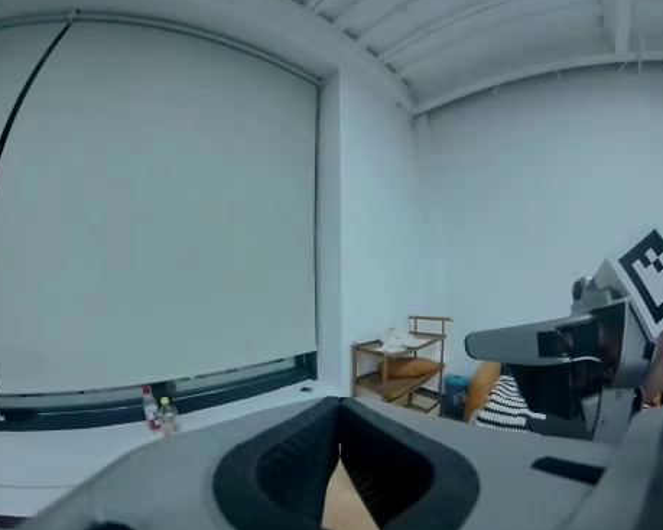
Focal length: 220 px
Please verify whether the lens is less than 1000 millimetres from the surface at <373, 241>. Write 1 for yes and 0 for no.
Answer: 0
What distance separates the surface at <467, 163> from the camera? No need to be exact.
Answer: Around 170 centimetres.
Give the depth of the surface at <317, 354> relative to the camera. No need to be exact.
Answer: It's about 137 centimetres away.
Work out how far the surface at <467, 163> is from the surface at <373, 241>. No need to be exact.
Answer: About 123 centimetres apart.
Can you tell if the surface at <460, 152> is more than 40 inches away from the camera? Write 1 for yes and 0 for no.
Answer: 1
